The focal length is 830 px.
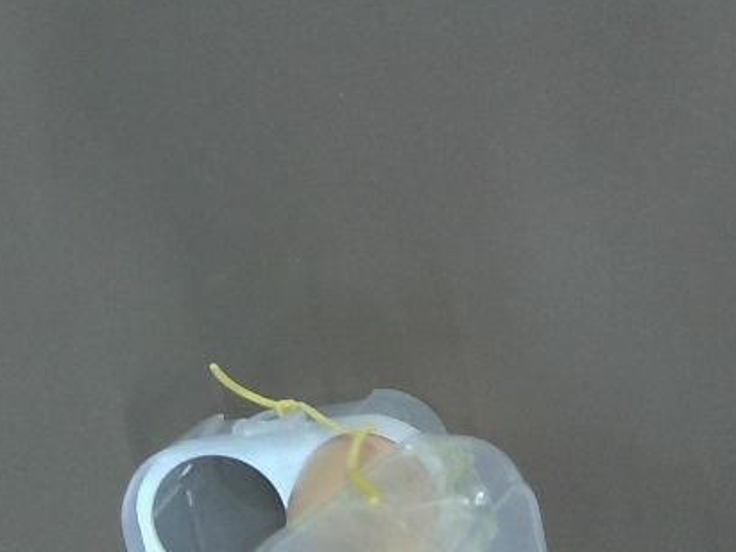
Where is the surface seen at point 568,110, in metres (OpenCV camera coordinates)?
(0.062, -0.052, 0.256)

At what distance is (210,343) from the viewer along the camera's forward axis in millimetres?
285

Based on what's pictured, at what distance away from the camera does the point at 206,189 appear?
277mm

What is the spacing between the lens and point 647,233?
25.9cm

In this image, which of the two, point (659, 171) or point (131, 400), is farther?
point (131, 400)

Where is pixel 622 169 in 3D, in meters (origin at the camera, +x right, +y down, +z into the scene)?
(0.079, -0.033, 0.256)

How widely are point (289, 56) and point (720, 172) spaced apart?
0.460ft

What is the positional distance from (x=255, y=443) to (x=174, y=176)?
0.306ft

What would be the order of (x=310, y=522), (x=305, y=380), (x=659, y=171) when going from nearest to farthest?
1. (x=310, y=522)
2. (x=659, y=171)
3. (x=305, y=380)

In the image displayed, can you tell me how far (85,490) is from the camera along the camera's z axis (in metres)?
0.30

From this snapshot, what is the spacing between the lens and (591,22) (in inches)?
9.87

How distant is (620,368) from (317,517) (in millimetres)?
119

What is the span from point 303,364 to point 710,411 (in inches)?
5.22

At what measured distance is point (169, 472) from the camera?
0.26 metres

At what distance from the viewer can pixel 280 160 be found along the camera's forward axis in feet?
0.89

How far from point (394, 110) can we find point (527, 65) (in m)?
0.04

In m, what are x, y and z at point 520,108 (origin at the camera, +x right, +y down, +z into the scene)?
(0.048, -0.053, 0.258)

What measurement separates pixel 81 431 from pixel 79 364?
2.4 centimetres

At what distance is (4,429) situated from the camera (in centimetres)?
30.2

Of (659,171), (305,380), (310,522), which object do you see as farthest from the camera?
(305,380)

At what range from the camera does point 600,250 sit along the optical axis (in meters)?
0.26

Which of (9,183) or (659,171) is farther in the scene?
(9,183)

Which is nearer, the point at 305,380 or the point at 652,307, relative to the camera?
the point at 652,307
